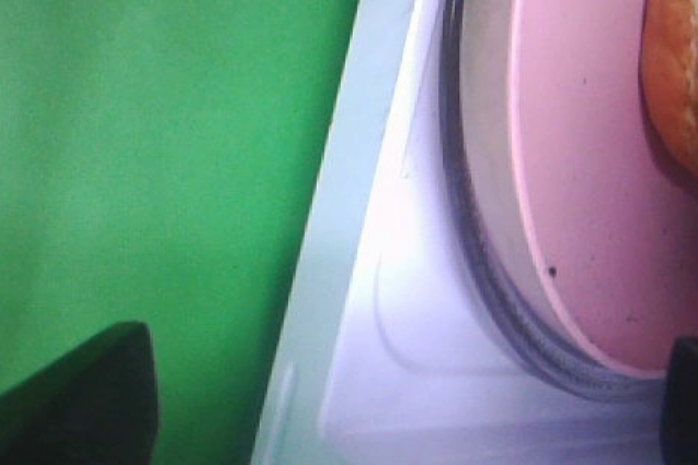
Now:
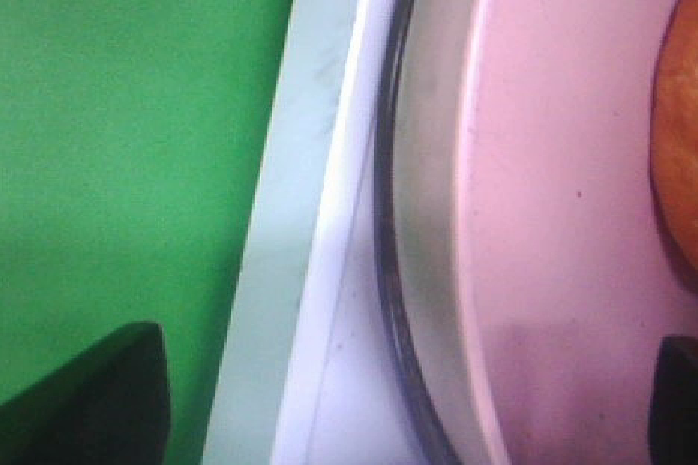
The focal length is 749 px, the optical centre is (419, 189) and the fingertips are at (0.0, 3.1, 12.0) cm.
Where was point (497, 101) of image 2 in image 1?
out of view
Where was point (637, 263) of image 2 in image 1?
[625, 143]
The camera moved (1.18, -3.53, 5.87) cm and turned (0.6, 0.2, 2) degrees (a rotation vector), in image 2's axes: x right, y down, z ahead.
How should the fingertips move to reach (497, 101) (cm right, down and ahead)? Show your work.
Same point in image 1: out of view, so can't triangulate
Estimated depth: about 15.9 cm
Right of the camera = (x - centre x) * depth / focal length = (497 - 419) * 15.9 / 749 = 1.7 cm
Down from the camera = (y - centre y) * depth / focal length = (101 - 189) * 15.9 / 749 = -1.9 cm
From the fingertips = (right, down, depth) - fingertips = (1.7, -1.9, 15.9) - (0.0, 3.1, 12.0) = (1.7, -5.0, 3.9) cm
Would the fingertips close on that exact spot? no
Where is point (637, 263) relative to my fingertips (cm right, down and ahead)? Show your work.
Same point in image 1: (625, 143)
Lens distortion: small
Without the rotation = (625, 143) rotated by (-0.6, -0.2, -2) degrees = (620, 144)
Disparity in y = 144 - 263 = -119 px
Pixels from centre = 144 - 189 = -45 px
Depth = (focal length * move down - pixels from centre * move ahead) / disparity = (749 * (-3.53) - (-45) * 5.87) / (-119) = (-2643.97 - (-264.15)) / (-119) = -2379.82 / (-119) = 20.0 cm
Right of the camera = (x - centre x) * depth / focal length = (637 - 419) * 20.0 / 749 = 5.8 cm
Down from the camera = (y - centre y) * depth / focal length = (263 - 189) * 20.0 / 749 = 2.0 cm
From the fingertips = (right, down, depth) - fingertips = (5.8, 2.0, 20.0) - (0.0, 3.1, 12.0) = (5.8, -1.1, 8.0) cm
Would the fingertips close on that exact spot? no
